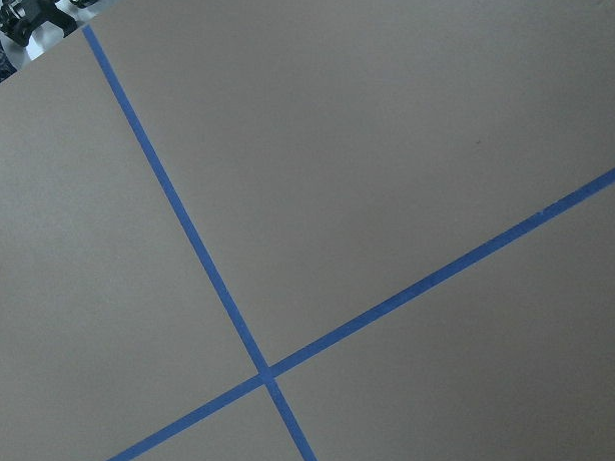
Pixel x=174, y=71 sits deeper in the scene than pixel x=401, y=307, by 2.3 inches.
